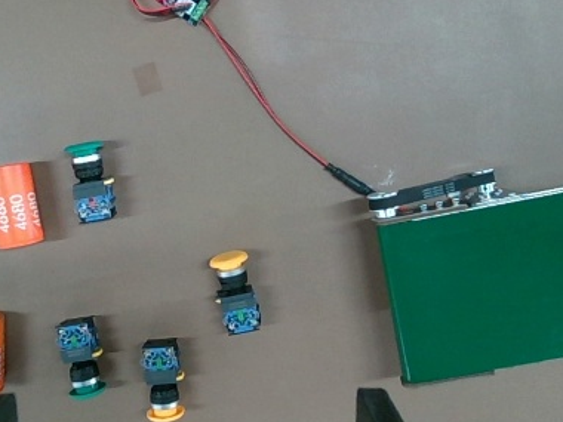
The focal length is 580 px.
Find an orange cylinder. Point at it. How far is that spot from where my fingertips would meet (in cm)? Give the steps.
Where the fingertips would meet: pixel (190, 404), depth ≈ 16.4 cm
Orange cylinder: pixel (9, 184), depth ≈ 55.6 cm
Forward = object depth − fingertip depth = 55.6 − 16.4 = 39.2 cm
Right of the fingertips ≈ -20.1 cm
Down from the fingertips ≈ -6.5 cm
Straight-line distance = √(forward² + right² + down²) = √(39.2² + (-20.1)² + (-6.5)²) = 44.5 cm
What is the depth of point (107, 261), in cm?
60.0
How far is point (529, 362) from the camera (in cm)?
50.7
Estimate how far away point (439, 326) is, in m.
0.514
